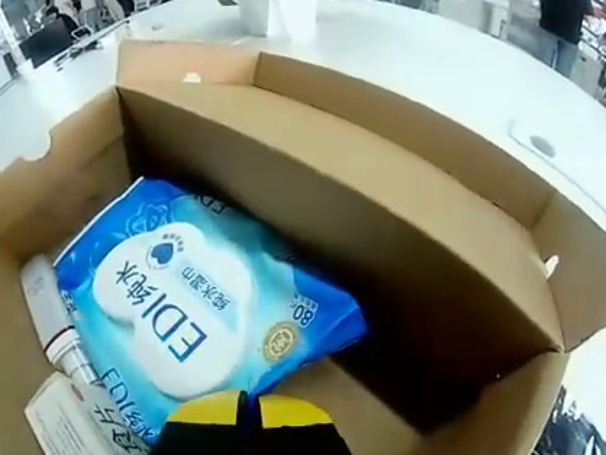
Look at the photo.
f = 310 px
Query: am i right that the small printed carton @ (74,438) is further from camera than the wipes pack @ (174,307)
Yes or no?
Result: no
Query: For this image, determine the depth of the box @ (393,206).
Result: roughly 3.8 inches
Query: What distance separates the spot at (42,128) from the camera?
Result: roughly 14.3 inches
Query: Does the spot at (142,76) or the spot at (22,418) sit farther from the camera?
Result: the spot at (142,76)
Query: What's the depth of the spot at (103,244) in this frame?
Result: roughly 6.5 inches
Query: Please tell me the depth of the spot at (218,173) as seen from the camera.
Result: roughly 6.1 inches
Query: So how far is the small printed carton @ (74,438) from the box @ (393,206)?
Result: roughly 5.5 inches
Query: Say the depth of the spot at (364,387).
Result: roughly 5.4 inches
